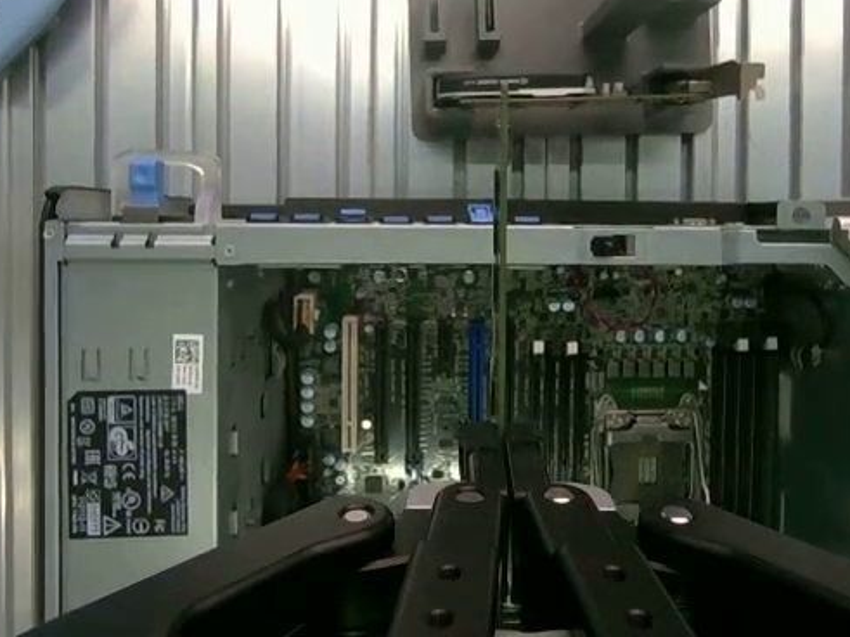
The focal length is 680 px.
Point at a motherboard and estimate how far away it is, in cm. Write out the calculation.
Location: (605, 367)
Opposite edges: (287, 383), (716, 386)
Size in the image = sqrt((716 - 287)^2 + (386 - 383)^2) = 429 px
Real size: about 28.6 cm
Depth = focal length * real size / size in the image = 680 * 28.6 / 429 = 45.3 cm
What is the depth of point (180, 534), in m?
0.296
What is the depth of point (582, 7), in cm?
46.1
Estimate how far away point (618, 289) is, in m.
0.456
